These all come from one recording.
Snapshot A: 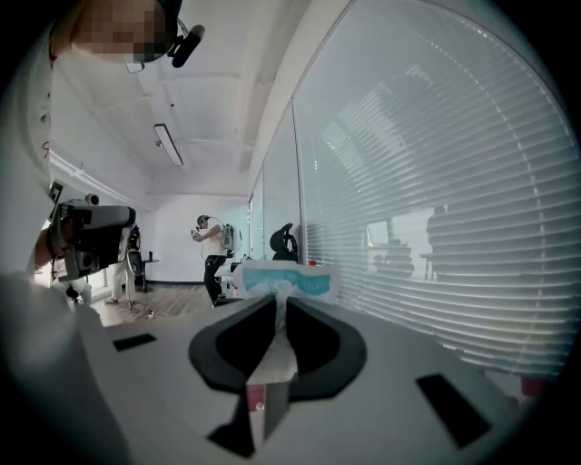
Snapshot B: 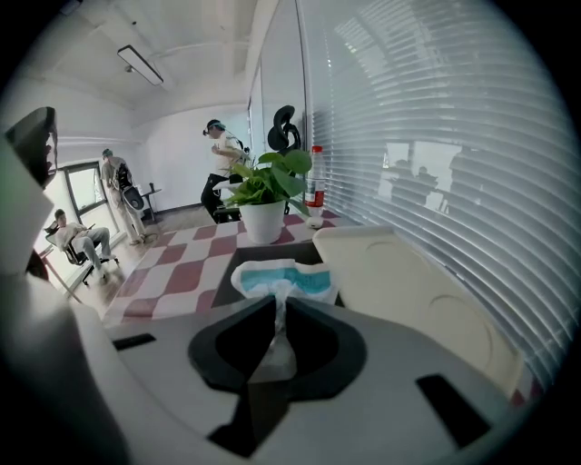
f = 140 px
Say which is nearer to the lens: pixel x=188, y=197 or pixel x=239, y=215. pixel x=239, y=215
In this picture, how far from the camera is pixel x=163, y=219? 9.1 feet
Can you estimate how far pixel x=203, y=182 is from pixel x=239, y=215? 9.8 feet
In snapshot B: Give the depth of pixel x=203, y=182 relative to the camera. 10.4 feet
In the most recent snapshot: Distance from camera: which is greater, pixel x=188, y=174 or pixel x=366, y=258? pixel x=188, y=174
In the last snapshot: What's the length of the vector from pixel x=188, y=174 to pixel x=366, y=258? 13.4 feet
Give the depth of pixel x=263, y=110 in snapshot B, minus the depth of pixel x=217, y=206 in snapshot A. -7.8 feet
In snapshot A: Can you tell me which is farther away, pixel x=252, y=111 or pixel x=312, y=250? pixel x=252, y=111
